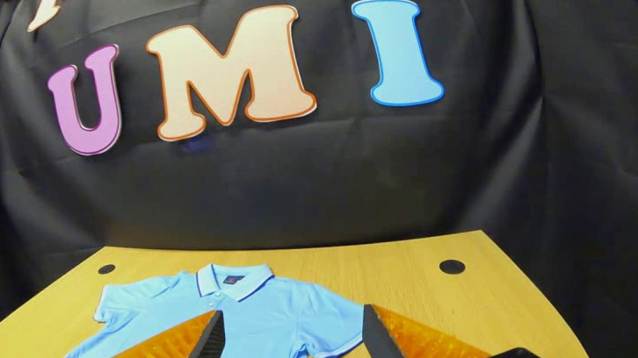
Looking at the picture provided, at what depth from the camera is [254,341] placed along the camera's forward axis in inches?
13.92

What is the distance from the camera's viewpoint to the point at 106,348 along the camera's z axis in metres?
0.288

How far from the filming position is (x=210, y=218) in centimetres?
63.5

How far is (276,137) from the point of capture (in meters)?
0.585

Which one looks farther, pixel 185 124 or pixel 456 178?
pixel 456 178

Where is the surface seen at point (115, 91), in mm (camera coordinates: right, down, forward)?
(-480, -249, 517)

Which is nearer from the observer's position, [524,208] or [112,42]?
[112,42]

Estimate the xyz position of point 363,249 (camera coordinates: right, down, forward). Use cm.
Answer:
(10.3, 18.1, 61.6)

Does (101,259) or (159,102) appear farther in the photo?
(101,259)

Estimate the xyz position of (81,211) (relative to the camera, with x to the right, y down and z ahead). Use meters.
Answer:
(-0.702, 0.103, 0.611)

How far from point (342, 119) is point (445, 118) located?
0.783 ft

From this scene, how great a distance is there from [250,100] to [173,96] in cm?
17.8

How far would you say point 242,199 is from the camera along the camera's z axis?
2.040ft

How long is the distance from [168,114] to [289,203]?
361mm

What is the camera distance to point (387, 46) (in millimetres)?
544

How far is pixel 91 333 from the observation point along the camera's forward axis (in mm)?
318

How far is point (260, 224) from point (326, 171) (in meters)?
0.209

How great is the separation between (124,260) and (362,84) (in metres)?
0.787

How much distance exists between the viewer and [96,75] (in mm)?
496

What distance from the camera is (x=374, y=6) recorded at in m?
0.521

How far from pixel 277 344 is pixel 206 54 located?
649mm
